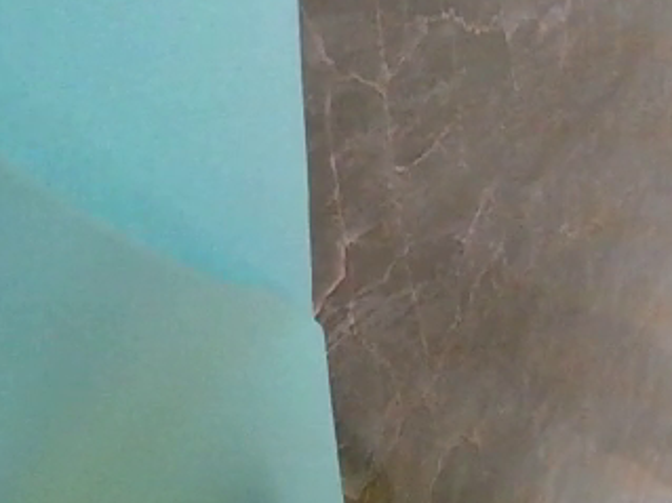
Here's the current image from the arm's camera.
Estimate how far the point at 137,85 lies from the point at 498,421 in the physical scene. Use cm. 12.8 cm
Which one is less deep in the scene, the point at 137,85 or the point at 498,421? the point at 137,85
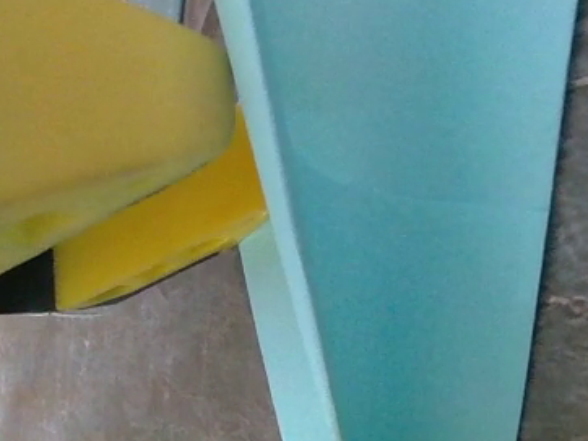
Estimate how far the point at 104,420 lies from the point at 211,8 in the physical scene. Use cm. 13.9 cm
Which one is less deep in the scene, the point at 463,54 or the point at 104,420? the point at 463,54
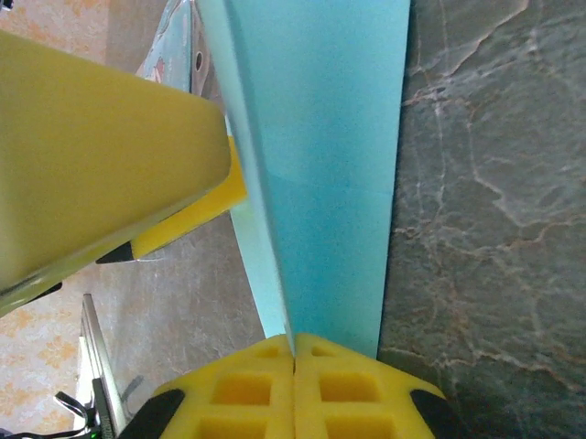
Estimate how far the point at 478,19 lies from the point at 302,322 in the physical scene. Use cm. 7.8 cm
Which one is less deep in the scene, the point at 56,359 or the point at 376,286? the point at 376,286
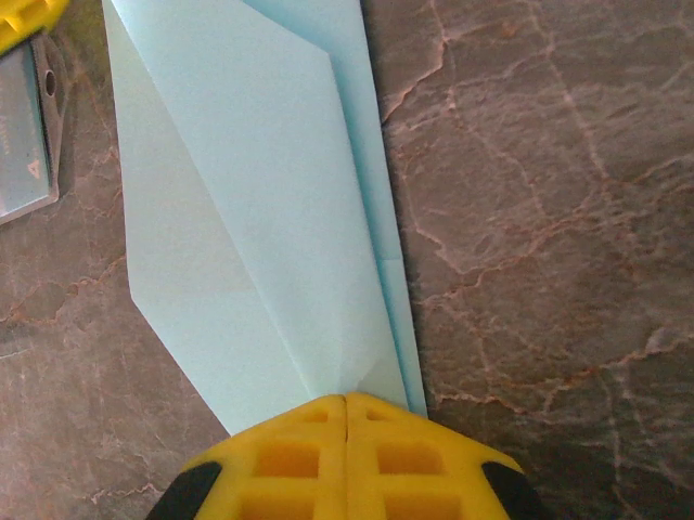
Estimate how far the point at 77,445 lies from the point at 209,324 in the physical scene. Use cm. 11.5 cm
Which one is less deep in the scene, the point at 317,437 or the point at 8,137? the point at 317,437
